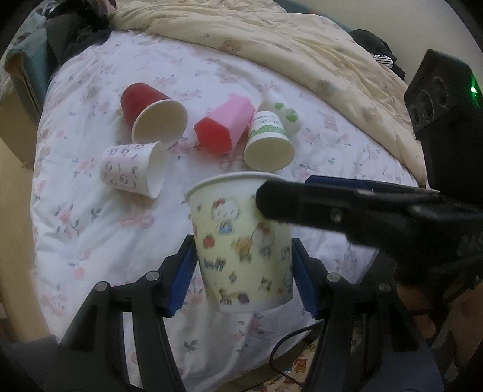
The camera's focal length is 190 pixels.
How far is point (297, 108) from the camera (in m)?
0.38
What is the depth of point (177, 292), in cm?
7.1
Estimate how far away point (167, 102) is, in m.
0.20
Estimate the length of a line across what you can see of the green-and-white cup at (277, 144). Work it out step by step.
Physical size ≈ 6.6 cm
Opposite edges: (247, 137), (294, 148)
Size in the image = √((294 − 247)² + (148 − 137)²) = 48 px
